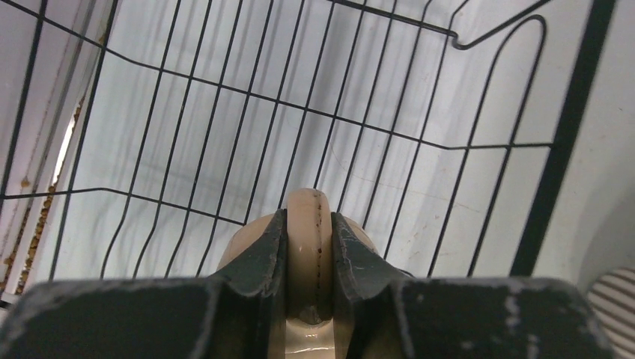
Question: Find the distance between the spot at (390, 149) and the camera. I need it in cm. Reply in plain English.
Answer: Along the camera's viewing axis, the spot at (390, 149) is 30.9 centimeters out.

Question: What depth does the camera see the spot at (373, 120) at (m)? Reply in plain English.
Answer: The spot at (373, 120) appears at a camera distance of 0.308 meters.

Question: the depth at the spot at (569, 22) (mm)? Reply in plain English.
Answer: Along the camera's viewing axis, the spot at (569, 22) is 302 millimeters out.

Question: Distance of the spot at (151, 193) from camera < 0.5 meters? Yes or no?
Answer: Yes.

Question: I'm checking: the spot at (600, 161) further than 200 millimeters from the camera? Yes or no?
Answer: Yes.

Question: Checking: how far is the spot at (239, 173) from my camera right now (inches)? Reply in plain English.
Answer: From the lens, the spot at (239, 173) is about 12.3 inches away.

